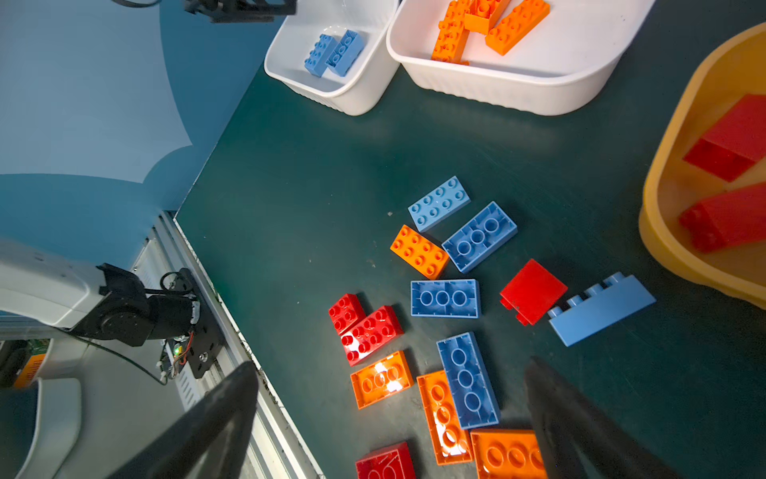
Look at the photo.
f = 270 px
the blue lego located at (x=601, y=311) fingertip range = 18.9 centimeters
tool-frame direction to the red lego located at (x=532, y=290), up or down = Down
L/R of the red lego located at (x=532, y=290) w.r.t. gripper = Right
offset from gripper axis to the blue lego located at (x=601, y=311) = Right: 15.9 centimeters, then down: 4.9 centimeters
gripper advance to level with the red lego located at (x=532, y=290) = 11.4 centimeters
